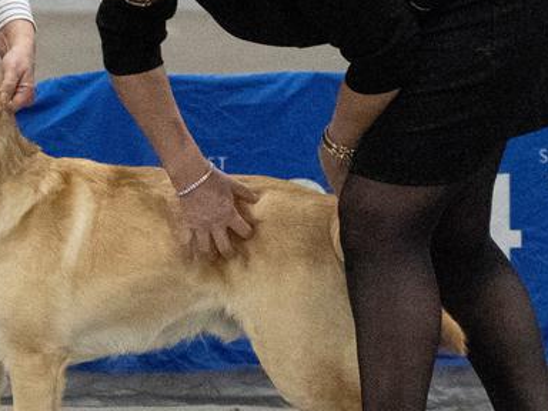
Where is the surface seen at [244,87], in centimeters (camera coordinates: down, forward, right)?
(-27, 780, -7)

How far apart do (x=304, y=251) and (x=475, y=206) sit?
1.08ft

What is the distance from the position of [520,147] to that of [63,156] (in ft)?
3.45

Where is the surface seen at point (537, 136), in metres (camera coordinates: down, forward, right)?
(-0.16, 7.75, 0.60)

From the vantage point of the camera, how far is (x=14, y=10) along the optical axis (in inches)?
240

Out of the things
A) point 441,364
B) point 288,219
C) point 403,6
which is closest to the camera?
point 403,6

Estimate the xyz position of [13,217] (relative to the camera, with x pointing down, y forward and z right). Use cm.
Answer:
(2, 579, -45)

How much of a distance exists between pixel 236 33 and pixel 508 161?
2412mm

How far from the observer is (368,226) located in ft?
17.4

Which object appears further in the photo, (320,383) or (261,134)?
(261,134)

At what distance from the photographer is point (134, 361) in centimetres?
780

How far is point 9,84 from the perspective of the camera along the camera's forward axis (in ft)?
18.7

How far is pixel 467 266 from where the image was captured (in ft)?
18.8

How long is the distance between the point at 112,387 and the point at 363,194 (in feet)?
8.69

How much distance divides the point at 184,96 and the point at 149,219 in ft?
6.14

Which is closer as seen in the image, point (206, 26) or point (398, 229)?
point (398, 229)

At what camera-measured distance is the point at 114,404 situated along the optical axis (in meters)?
7.86

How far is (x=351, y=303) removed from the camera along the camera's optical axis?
5.43m

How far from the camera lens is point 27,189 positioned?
19.2ft

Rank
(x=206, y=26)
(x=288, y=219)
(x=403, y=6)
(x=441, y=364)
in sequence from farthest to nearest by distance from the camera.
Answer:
(x=206, y=26) > (x=441, y=364) > (x=288, y=219) > (x=403, y=6)

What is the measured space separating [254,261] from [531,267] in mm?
2137

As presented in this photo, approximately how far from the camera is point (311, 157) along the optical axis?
7779 millimetres

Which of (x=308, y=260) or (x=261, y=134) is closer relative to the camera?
(x=308, y=260)
